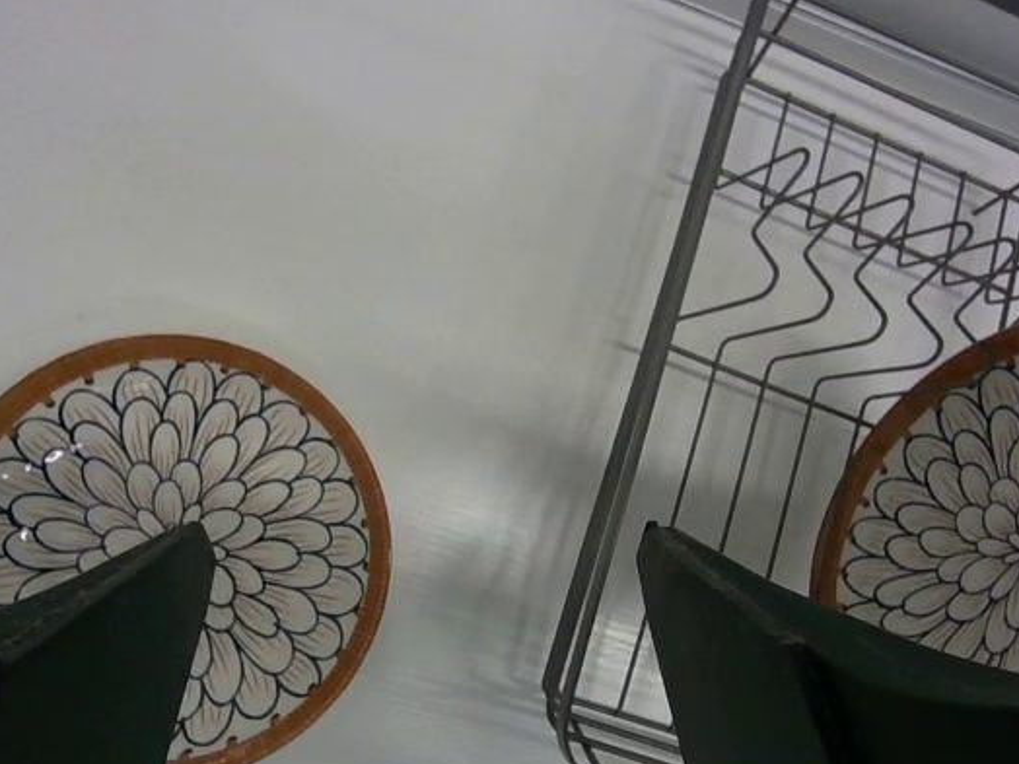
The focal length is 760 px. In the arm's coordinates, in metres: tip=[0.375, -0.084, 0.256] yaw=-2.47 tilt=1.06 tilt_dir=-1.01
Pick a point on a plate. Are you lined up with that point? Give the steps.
Plate: pixel (133, 438)
Going straight down, the gripper lands at: (347, 567)
Offset right in the image: about -0.105 m
Offset up in the image: about 0.063 m
Image right, in the arm's axes = (cos(yaw), sin(yaw)) = (cos(-2.47), sin(-2.47)) = (-0.783, -0.622)
Image up, in the arm's axes = (-sin(yaw), cos(yaw)) = (0.622, -0.783)
Move = offset right * image right + offset up * image up = -0.105 * (-0.783, -0.622) + 0.063 * (0.622, -0.783) = (0.121, 0.016) m
Goal = tip + move = (0.375, -0.084) + (0.121, 0.016) = (0.496, -0.068) m
Distance to move = sqrt(0.121^2 + 0.016^2) = 0.122 m
Lined up (within 0.02 m)? 0.122 >= 0.02, so no
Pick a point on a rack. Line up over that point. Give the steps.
Rack: pixel (878, 253)
Going straight down, the gripper lands at: (347, 567)
Offset right in the image: about 0.319 m
Offset up in the image: about 0.190 m
Image right, in the arm's axes = (cos(yaw), sin(yaw)) = (cos(-2.47), sin(-2.47)) = (-0.783, -0.622)
Image up, in the arm's axes = (-sin(yaw), cos(yaw)) = (0.622, -0.783)
Move = offset right * image right + offset up * image up = 0.319 * (-0.783, -0.622) + 0.190 * (0.622, -0.783) = (-0.132, -0.347) m
Goal = tip + move = (0.375, -0.084) + (-0.132, -0.347) = (0.243, -0.431) m
Distance to move = sqrt((-0.132)^2 + (-0.347)^2) = 0.371 m
Lined up before the move (within 0.02 m)? 0.371 >= 0.02, so no
